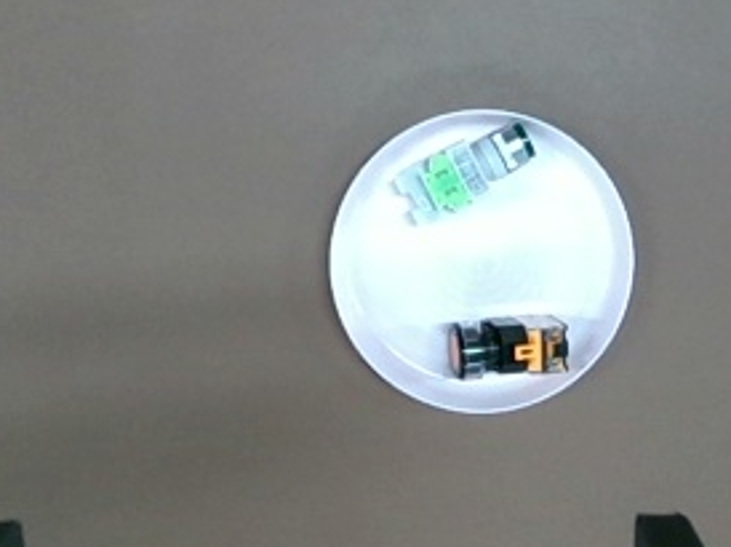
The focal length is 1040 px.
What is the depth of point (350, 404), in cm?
64.2
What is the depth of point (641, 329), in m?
0.646
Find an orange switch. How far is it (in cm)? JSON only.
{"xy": [505, 345], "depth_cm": 61.0}
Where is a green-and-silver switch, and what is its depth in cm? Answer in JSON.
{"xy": [465, 177], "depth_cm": 61.2}
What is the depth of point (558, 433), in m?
0.646
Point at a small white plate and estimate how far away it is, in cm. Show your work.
Location: (585, 236)
Edges: (329, 262), (633, 262)
Size in the image = 633 - 329 = 304 px
True size ≈ 18.5 cm
Distance from the camera = focal length * true size / size in the image = 1040 * 18.5 / 304 = 63.3 cm
